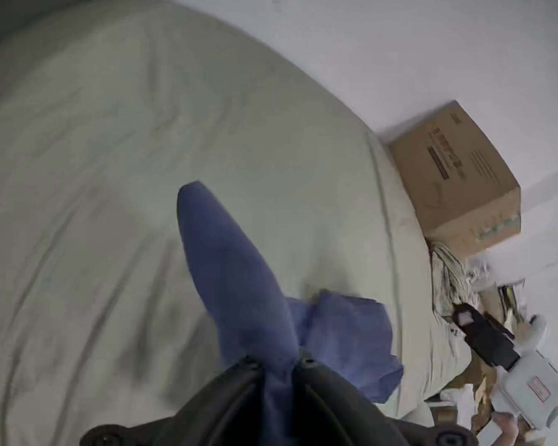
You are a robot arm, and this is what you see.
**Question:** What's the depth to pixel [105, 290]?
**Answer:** Estimated at 6.7 inches.

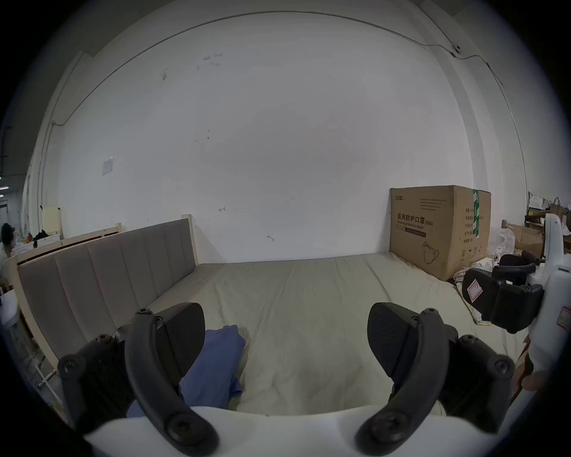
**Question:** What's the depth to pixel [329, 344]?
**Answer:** Estimated at 16.1 inches.

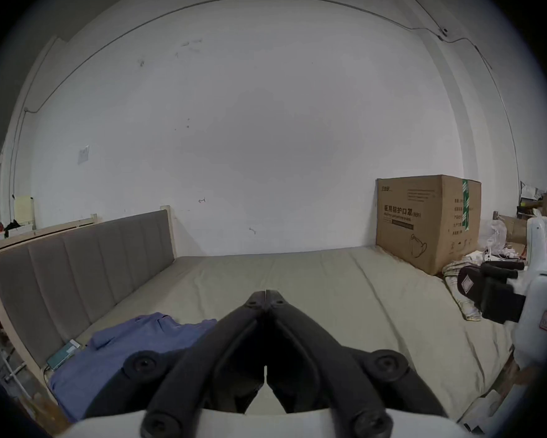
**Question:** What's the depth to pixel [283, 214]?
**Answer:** Estimated at 45.7 inches.

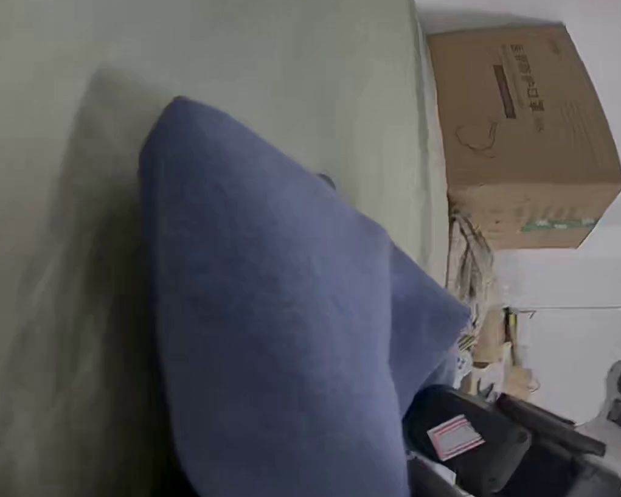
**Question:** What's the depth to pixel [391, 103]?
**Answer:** Estimated at 11.9 inches.

